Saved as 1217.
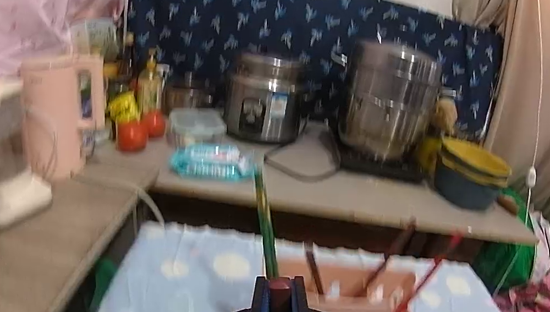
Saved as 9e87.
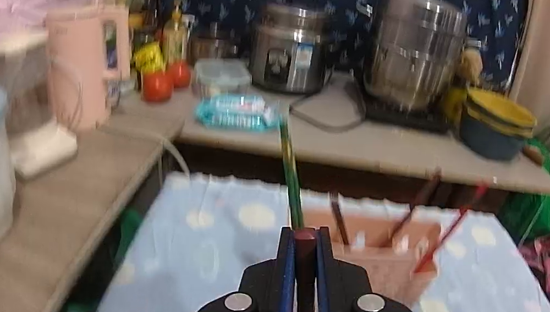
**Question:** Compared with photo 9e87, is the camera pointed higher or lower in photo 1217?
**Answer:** higher

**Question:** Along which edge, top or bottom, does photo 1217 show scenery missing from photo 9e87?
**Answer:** top

